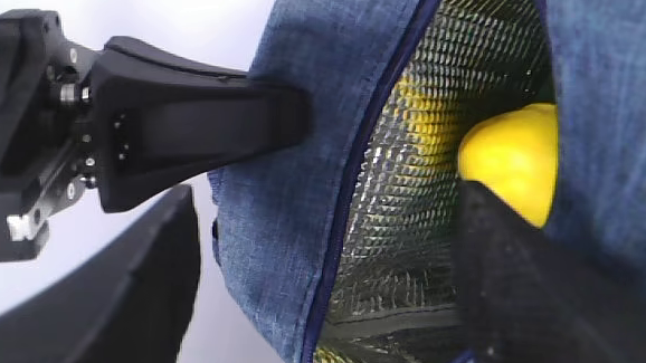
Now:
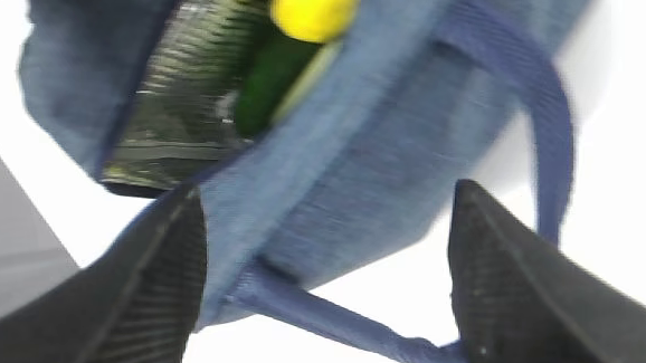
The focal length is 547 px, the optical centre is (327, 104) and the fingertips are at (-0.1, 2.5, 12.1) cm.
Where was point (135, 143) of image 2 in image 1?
[360, 316]
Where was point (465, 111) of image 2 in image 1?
out of view
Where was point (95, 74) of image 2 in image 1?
[288, 248]
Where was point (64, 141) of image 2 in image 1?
[267, 331]
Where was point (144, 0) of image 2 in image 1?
[325, 157]
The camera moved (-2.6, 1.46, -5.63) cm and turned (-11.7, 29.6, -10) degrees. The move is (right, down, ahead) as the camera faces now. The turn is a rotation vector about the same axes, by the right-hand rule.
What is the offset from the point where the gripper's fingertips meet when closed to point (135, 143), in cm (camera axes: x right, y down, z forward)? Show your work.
In image 1: (360, 316)
Lens distortion: small
Without the rotation = (360, 316) rotated by (11.7, -29.6, 10) degrees = (34, 188)
Shift in x = 34 - 135 = -101 px
Pixels from centre = 34 - 327 = -293 px
Depth = (focal length * move right - pixels from centre * move ahead) / shift = (547 * (-2.6) - (-293) * (-5.63)) / (-101) = (-1422.2 - 1649.59) / (-101) = -3071.79 / (-101) = 30.4 cm
Right of the camera = (x - centre x) * depth / focal length = (135 - 327) * 30.4 / 547 = -10.7 cm
Down from the camera = (y - centre y) * depth / focal length = (143 - 104) * 30.4 / 547 = 2.2 cm
From the fingertips = (right, down, depth) - fingertips = (-10.7, 2.2, 30.4) - (-0.1, 2.5, 12.1) = (-10.6, -0.3, 18.3) cm
Between the fingers? no
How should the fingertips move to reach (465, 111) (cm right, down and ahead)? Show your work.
In image 1: out of view, so can't triangulate
Estimated depth ≈ 18.8 cm
Right of the camera = (x - centre x) * depth / focal length = (465 - 327) * 18.8 / 547 = 4.7 cm
Down from the camera = (y - centre y) * depth / focal length = (111 - 104) * 18.8 / 547 = 0.2 cm
From the fingertips = (right, down, depth) - fingertips = (4.7, 0.2, 18.8) - (-0.1, 2.5, 12.1) = (4.8, -2.3, 6.7) cm
Between the fingers? no
